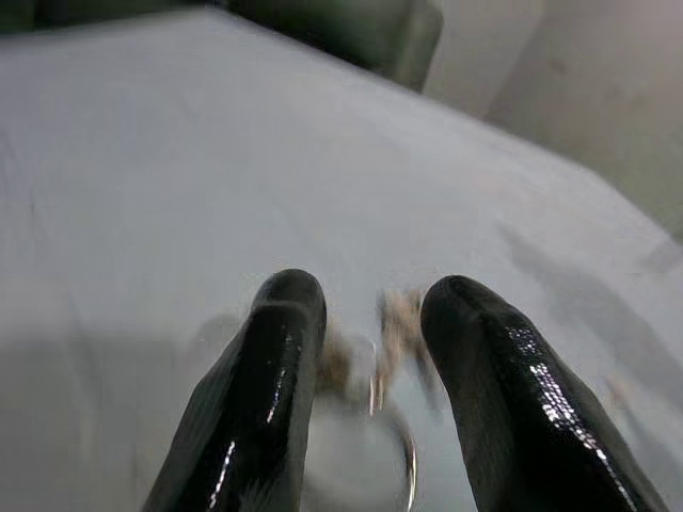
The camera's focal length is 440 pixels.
Between the blurred keys at (398, 324) and point (142, 432), how far is it? Tell me briefly.
Straight-line distance, point (142, 432) to the blurred keys at (398, 324): 0.108 meters.

Along the viewing direction, how far away is the blurred keys at (398, 324)? Use a full sentence.
In camera coordinates, the blurred keys at (398, 324) have a depth of 0.187 meters.

what's the real distance point (77, 239) to point (233, 138)
Use a full sentence.
The estimated distance from point (233, 138) to point (77, 239) is 0.150 meters.

Camera-to-point (240, 108) range? Use a full sentence.
The photo places point (240, 108) at a depth of 0.338 meters.

